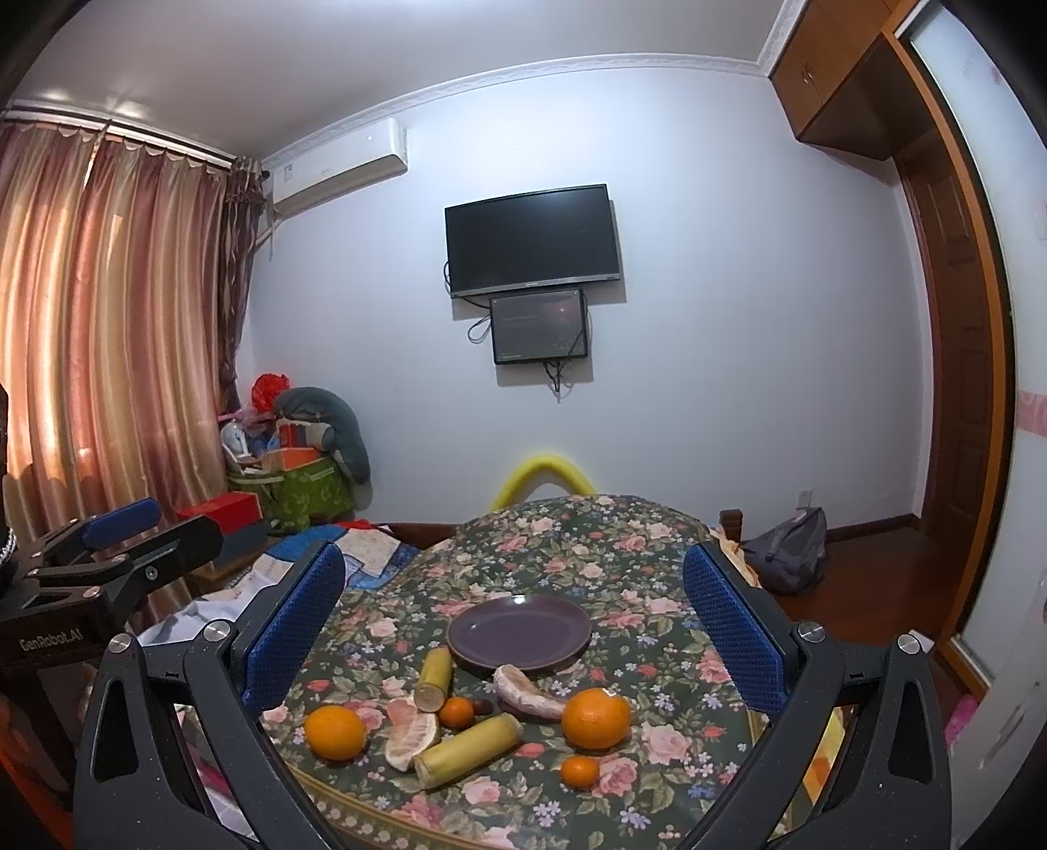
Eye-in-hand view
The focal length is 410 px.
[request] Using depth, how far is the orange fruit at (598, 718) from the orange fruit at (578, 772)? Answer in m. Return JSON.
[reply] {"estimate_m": 0.058}
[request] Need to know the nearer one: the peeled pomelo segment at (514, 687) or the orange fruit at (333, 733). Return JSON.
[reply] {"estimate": "orange fruit"}
